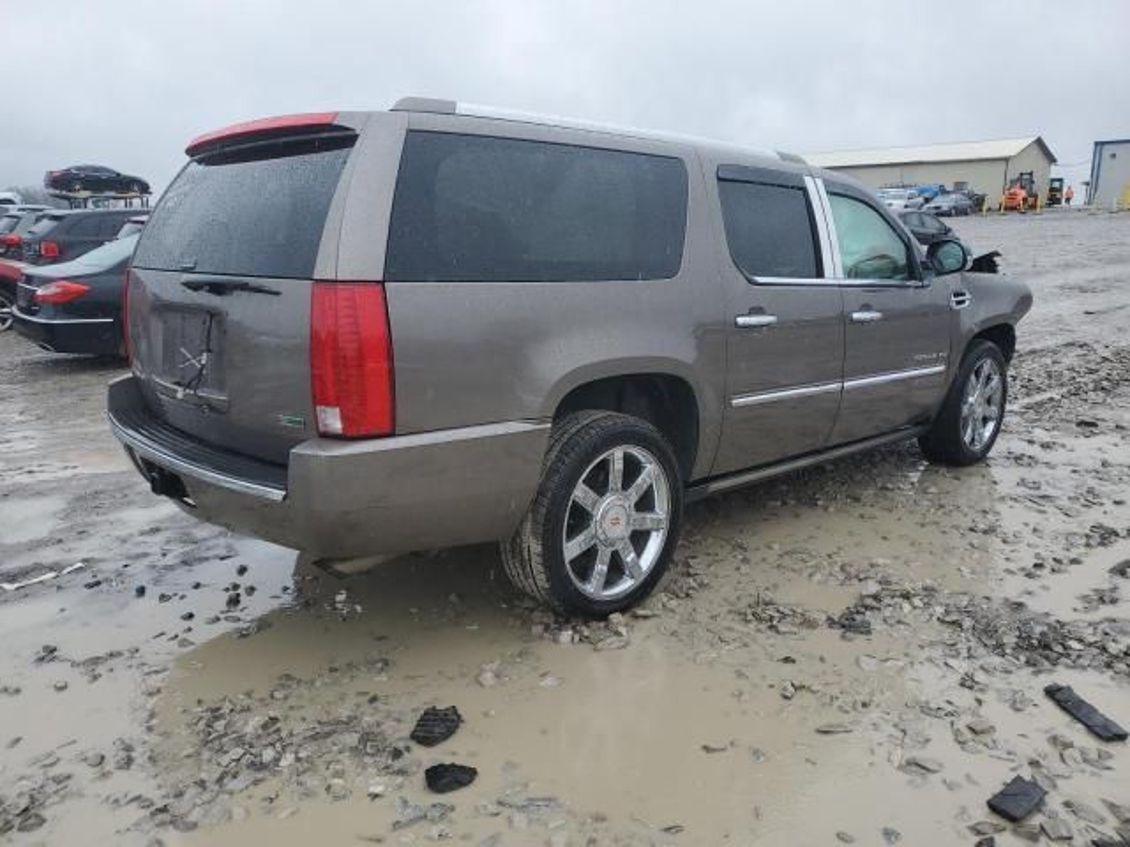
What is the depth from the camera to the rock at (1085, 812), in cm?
243.7
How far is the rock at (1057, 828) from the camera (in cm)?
237.1
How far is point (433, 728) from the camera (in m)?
2.869
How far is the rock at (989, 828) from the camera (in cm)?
239.3
